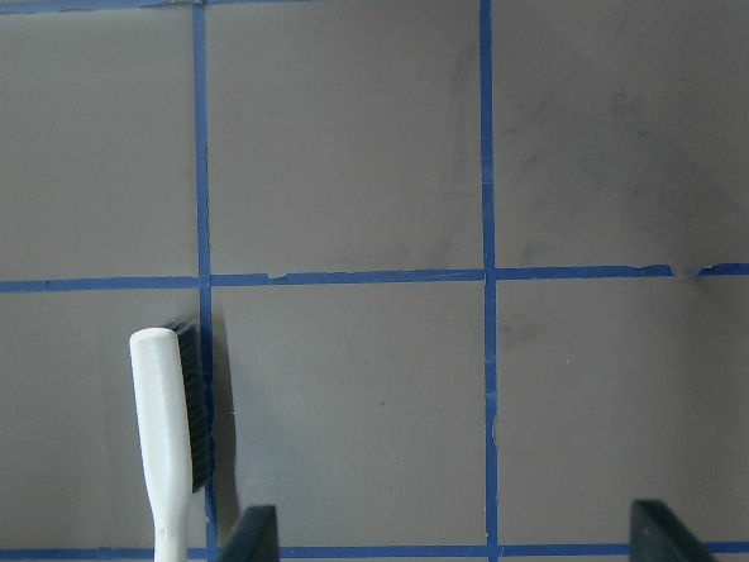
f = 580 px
The left/right displacement of the brush handle at [153, 347] relative to the tool tip is 20.8 centimetres left.
The fingertips would come level with the brush handle at [153, 347] after a forward move of 29.0 centimetres.
